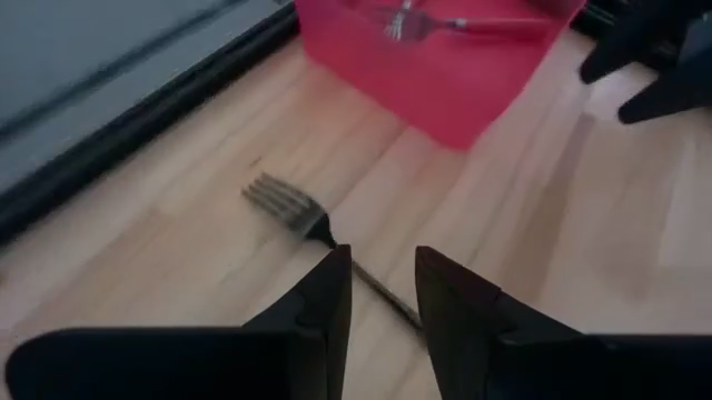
Looking at this photo, what's the depth of the spot at pixel (96, 181)?
(1) 43.5 centimeters
(2) 22.8 centimeters
(3) 83.1 centimeters
(4) 11.9 centimeters
2
Looking at this photo, what's the depth of the spot at pixel (658, 318)?
(1) 23.8 centimeters
(2) 6.5 centimeters
(3) 12.5 centimeters
1
Looking at this photo, what's the depth of the spot at pixel (325, 116)?
(1) 59.3 centimeters
(2) 27.9 centimeters
2
